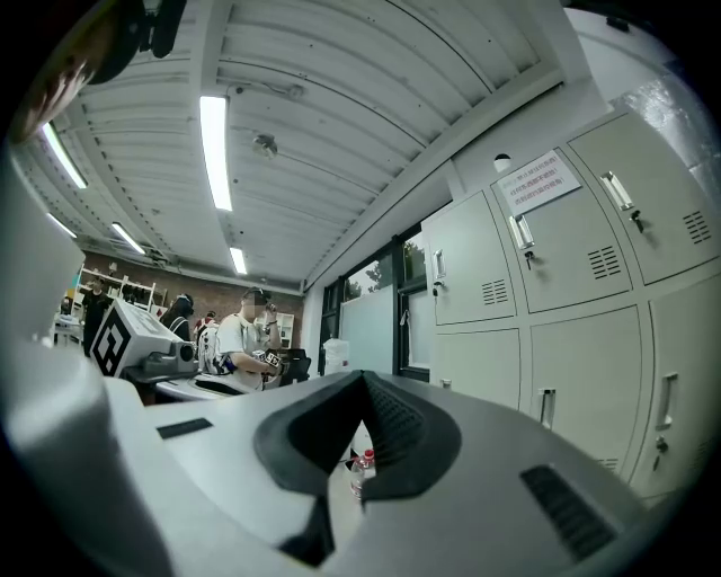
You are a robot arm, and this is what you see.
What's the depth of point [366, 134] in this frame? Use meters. Looks like 1.151 meters.
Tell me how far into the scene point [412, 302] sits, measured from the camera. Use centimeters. Estimated at 171.5 centimeters.
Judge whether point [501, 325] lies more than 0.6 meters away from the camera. No.
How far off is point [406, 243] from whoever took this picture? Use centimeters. 200.7 centimeters from the camera.
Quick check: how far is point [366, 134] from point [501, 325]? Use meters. Around 1.639 meters.
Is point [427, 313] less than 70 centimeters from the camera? No.
